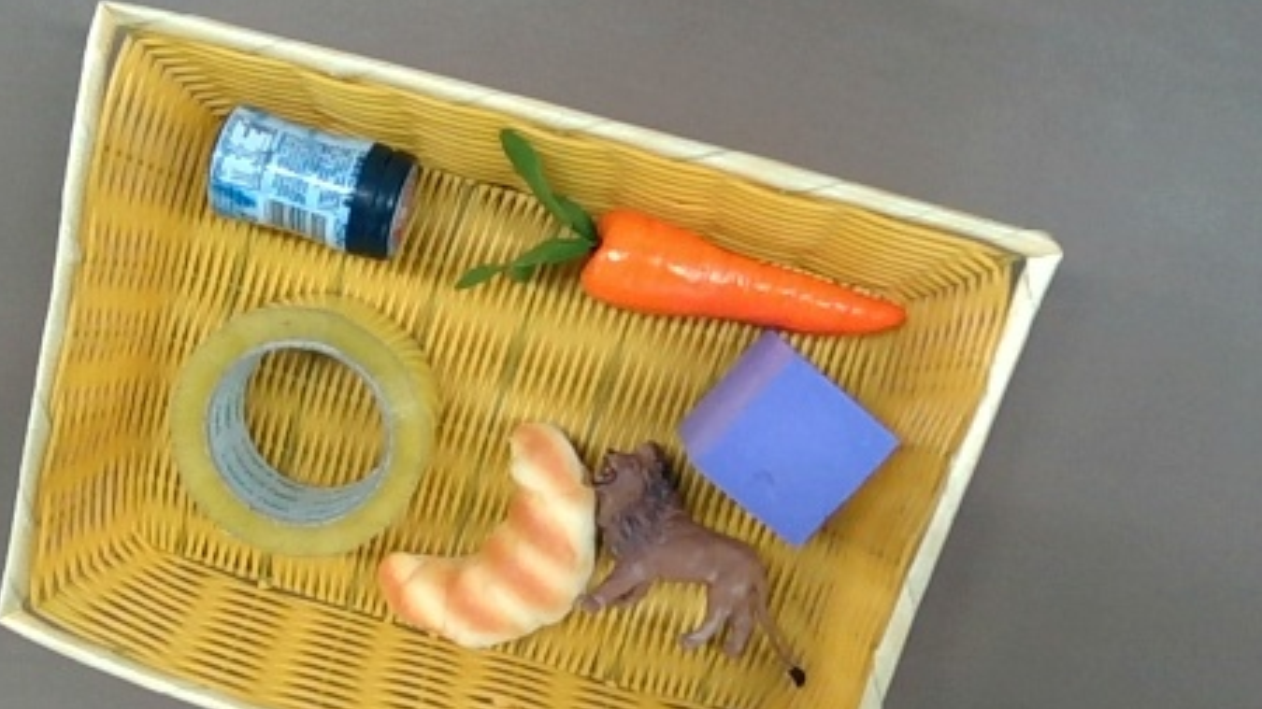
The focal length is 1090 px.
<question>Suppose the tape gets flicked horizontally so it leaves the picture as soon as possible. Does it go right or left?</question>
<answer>Left.</answer>
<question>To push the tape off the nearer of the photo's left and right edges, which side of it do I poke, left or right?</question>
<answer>Right.</answer>
